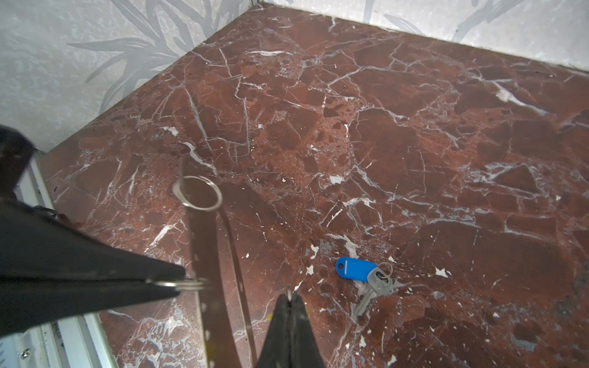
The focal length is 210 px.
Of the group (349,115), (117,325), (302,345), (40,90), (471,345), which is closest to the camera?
(302,345)

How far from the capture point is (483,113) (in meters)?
0.313

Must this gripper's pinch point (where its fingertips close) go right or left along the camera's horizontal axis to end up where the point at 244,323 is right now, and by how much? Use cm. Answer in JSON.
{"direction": "left", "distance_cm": 4.7}

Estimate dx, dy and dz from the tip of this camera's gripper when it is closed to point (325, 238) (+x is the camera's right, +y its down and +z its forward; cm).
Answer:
(5.1, 1.4, 17.1)

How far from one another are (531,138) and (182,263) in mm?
500

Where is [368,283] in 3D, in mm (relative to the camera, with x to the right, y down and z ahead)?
(91, 102, 231)

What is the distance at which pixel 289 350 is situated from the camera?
0.211 feet

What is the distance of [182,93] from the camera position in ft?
1.576

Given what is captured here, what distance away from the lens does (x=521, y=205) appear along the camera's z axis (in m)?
0.244

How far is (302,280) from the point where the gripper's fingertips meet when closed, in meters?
0.163

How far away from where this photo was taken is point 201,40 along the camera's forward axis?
0.639 meters

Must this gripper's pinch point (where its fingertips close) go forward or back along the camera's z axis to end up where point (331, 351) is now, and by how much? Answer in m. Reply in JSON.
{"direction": "forward", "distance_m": 0.116}

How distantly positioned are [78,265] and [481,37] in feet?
2.043

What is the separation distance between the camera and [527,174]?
10.22 inches

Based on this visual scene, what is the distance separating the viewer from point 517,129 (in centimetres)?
29.1

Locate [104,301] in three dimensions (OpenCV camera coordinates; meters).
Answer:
(-0.057, 0.034, 0.065)

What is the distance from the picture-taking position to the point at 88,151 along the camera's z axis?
0.437 meters

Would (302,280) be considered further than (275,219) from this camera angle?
No

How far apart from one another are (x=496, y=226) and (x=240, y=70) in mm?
519

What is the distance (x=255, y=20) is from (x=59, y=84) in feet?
1.629

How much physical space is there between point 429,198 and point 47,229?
1.067 ft

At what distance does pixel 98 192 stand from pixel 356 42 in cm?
58.6

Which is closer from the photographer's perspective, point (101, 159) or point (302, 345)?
point (302, 345)

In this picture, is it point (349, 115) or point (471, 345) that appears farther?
point (349, 115)

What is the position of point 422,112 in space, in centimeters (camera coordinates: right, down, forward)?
(21.9, -11.0, 33.4)

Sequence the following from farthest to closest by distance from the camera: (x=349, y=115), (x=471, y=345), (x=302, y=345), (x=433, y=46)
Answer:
(x=433, y=46) → (x=349, y=115) → (x=471, y=345) → (x=302, y=345)

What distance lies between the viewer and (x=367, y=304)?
22.2cm
